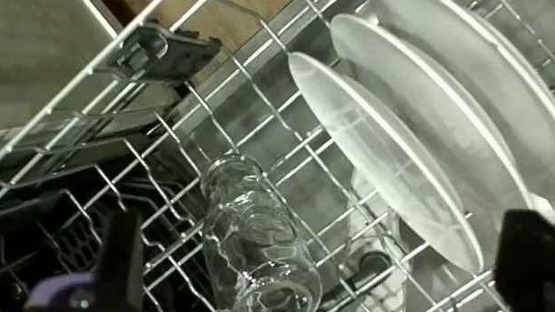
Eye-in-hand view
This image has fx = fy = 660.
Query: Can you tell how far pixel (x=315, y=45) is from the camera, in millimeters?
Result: 572 mm.
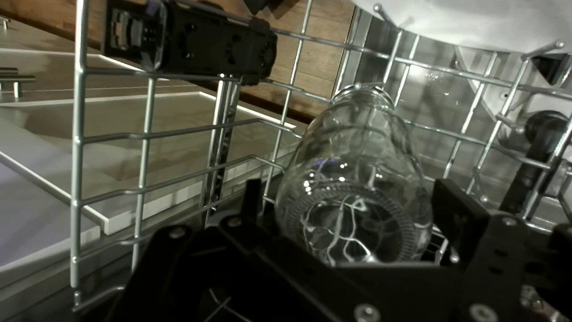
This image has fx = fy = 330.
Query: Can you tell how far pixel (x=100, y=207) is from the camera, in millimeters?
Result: 333 mm.
